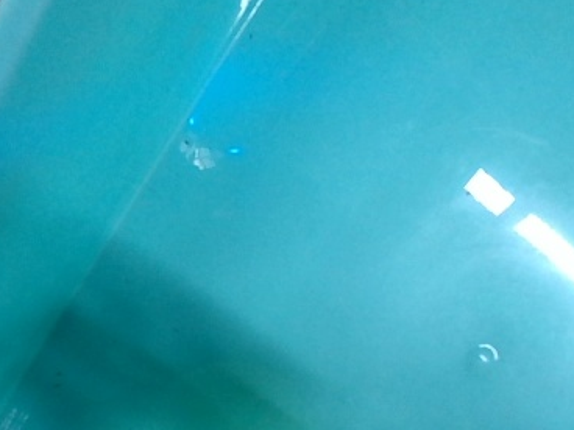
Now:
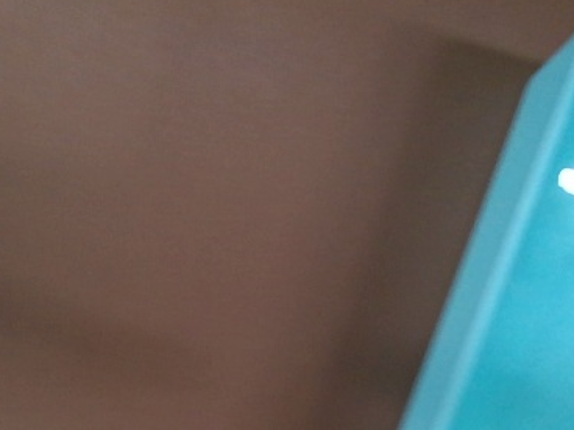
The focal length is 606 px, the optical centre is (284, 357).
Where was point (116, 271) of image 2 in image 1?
out of view
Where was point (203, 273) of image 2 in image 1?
out of view
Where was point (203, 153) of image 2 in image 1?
out of view
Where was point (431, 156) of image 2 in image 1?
out of view
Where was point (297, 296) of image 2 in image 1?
out of view
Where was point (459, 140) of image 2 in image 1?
out of view
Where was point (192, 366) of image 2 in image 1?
out of view
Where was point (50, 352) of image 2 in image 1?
out of view
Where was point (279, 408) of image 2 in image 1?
out of view
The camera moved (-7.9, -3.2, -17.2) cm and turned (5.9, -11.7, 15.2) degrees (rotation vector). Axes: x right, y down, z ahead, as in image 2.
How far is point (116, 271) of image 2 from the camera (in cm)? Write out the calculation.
Match in image 1: out of view, so can't triangulate
Estimated depth ≈ 33.9 cm
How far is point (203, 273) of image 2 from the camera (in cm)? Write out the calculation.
Match in image 1: out of view, so can't triangulate
Estimated depth ≈ 33.6 cm
